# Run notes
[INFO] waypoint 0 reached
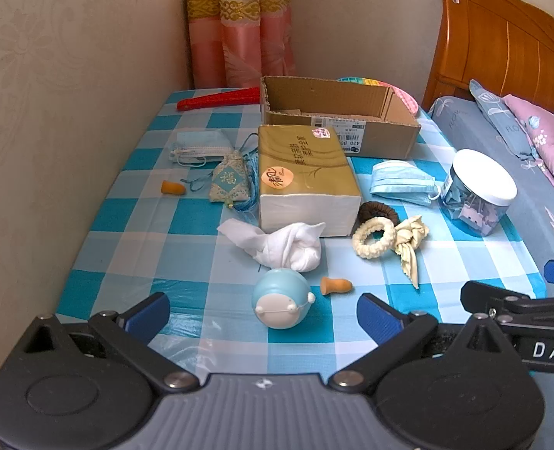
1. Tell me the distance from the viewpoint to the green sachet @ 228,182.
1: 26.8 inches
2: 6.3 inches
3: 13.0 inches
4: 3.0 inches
3
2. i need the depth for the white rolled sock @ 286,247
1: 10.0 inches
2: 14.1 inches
1
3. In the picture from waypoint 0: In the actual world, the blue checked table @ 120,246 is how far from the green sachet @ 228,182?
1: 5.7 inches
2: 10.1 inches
1
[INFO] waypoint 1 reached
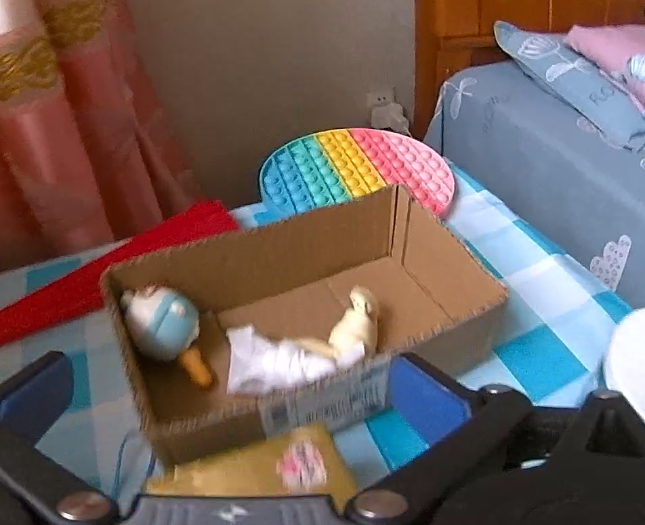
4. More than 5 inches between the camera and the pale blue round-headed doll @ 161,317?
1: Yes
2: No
1
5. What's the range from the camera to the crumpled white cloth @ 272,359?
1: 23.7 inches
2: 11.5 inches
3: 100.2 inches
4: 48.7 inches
2
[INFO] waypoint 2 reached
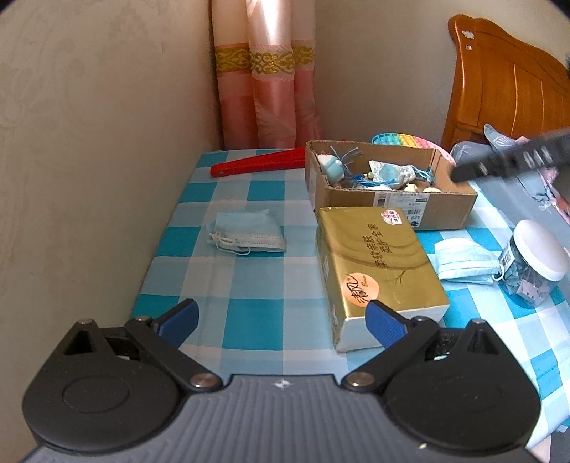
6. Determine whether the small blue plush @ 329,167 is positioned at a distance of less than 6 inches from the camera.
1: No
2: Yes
1
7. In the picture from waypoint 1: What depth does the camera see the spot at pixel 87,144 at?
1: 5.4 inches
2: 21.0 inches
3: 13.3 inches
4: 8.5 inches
2
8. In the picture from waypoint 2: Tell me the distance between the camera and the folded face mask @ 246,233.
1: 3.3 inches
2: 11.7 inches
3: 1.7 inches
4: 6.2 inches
2
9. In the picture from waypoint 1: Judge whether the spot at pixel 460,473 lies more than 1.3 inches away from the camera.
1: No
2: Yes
2
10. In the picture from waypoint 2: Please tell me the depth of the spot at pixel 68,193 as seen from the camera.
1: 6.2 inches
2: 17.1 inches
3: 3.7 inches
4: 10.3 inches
1
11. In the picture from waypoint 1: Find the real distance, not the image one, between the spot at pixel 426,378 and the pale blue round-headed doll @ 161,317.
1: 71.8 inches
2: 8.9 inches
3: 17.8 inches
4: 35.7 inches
2
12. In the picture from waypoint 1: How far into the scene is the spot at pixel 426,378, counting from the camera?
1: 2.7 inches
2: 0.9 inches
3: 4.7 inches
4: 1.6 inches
3
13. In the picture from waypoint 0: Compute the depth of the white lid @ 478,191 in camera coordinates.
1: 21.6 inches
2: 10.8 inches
2
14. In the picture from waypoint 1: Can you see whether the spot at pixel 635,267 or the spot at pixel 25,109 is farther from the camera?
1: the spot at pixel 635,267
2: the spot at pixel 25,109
1
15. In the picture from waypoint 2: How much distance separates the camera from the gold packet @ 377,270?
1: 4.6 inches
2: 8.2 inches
2
